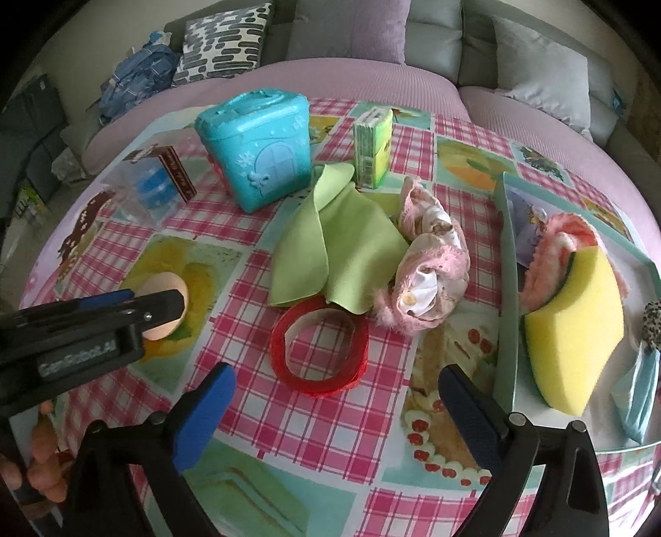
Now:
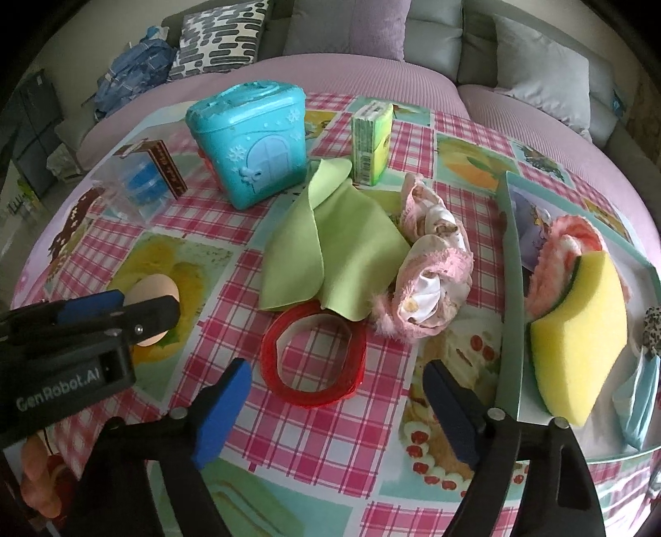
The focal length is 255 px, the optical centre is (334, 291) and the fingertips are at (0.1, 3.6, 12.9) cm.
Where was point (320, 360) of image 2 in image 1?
[325, 352]
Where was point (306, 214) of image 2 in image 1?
[311, 216]
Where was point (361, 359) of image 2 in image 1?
[363, 351]
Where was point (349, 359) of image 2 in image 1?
[353, 350]
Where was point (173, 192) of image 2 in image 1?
[183, 196]
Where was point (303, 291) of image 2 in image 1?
[309, 287]
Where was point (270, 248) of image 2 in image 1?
[278, 248]
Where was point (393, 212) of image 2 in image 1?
[393, 213]
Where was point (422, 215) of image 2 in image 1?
[419, 216]
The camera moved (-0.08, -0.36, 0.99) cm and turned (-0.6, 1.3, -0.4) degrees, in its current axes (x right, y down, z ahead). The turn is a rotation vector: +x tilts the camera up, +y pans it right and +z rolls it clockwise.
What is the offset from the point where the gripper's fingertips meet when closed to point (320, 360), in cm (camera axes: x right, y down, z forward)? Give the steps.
Same point in image 1: (325, 352)
Lens distortion: small
With the camera's turn undone = (325, 352) rotated by (0.6, -1.3, 0.4) degrees = (319, 349)
Shift in y = 349 - 360 = -11 px
Pixels from centre = 349 - 291 = 58 px
Depth = (focal length × move down - pixels from centre × move ahead) / shift = (255 × (-0.36) - 58 × 0.99) / (-11) = (-91.8 - 57.42) / (-11) = -149.22 / (-11) = 13.6 cm
Right of the camera = (x - centre x) × depth / focal length = (320 - 334) × 13.6 / 255 = -0.7 cm
Down from the camera = (y - centre y) × depth / focal length = (360 - 291) × 13.6 / 255 = 3.7 cm
Offset = (right, down, depth) - fingertips = (-0.7, 3.7, 13.6) - (0.1, 3.6, 12.9) = (-0.8, 0.1, 0.7) cm
Between the fingers? maybe
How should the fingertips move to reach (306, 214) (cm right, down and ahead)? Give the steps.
Same point in image 1: (311, 216)
Lens distortion: small
With the camera's turn undone = (311, 216) rotated by (0.6, -1.3, 0.4) degrees = (306, 213)
Shift in y = 213 - 214 = -1 px, too small to triangulate
Estimated depth ≈ 11.7 cm
Right of the camera ≈ -1.4 cm
Down from the camera ≈ -3.7 cm
Offset = (right, down, depth) - fingertips = (-1.4, -3.7, 11.7) - (0.1, 3.6, 12.9) = (-1.5, -7.3, -1.2) cm
Between the fingers? no
